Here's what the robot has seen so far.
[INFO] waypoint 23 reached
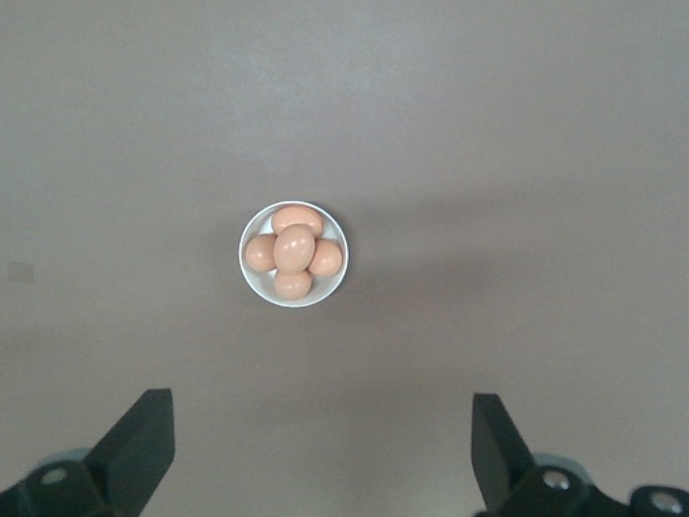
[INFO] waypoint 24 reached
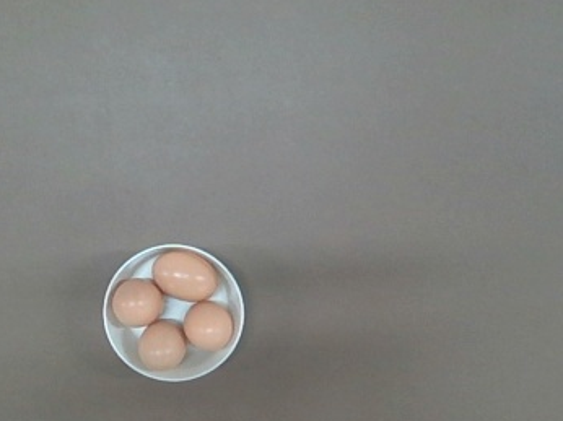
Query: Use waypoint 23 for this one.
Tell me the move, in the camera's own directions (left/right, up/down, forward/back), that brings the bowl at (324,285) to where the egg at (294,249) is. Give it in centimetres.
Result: left by 2.9, then up by 4.3, then back by 2.9
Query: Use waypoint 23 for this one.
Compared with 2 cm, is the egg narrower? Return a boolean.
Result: false
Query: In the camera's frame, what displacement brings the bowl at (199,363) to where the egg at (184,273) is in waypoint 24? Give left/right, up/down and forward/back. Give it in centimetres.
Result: left by 1.2, then up by 7.8, then back by 1.7
